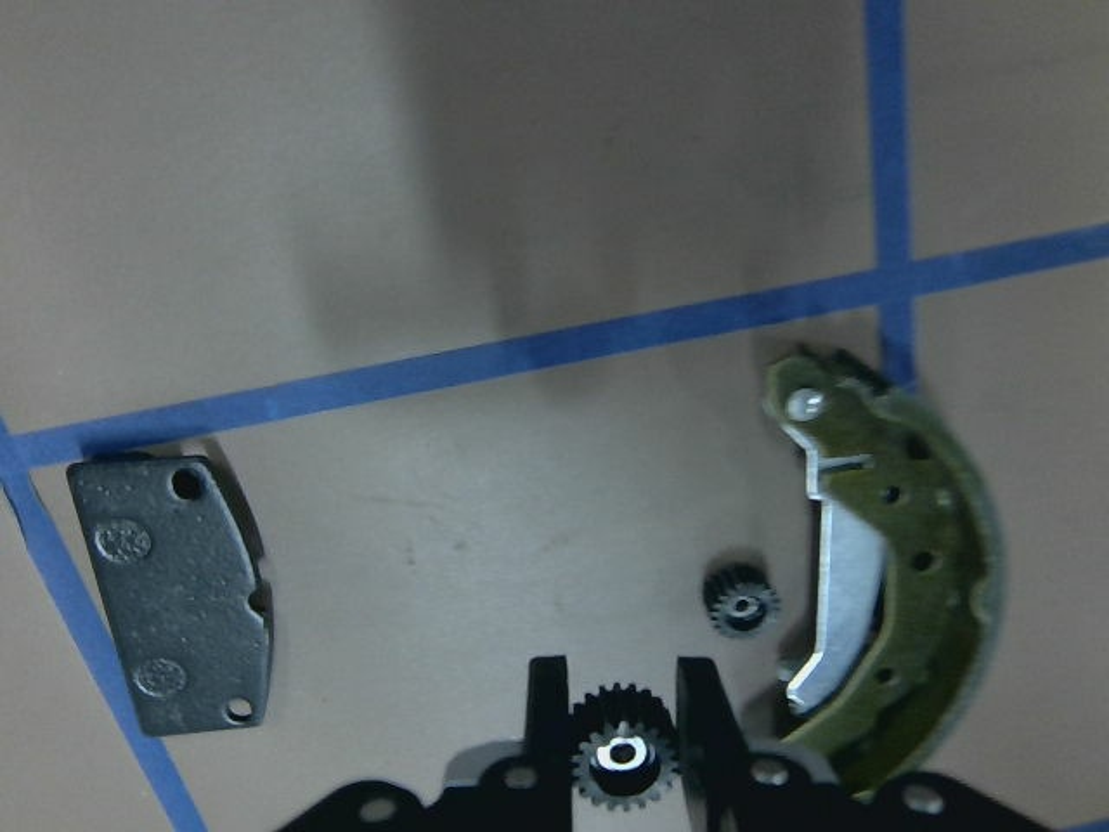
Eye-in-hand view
Give your best guess for how wide the bearing gear located at column 740, row 602 is.
1.8 centimeters
What's the camera depth reading for the bearing gear located at column 740, row 602?
22.4 centimeters
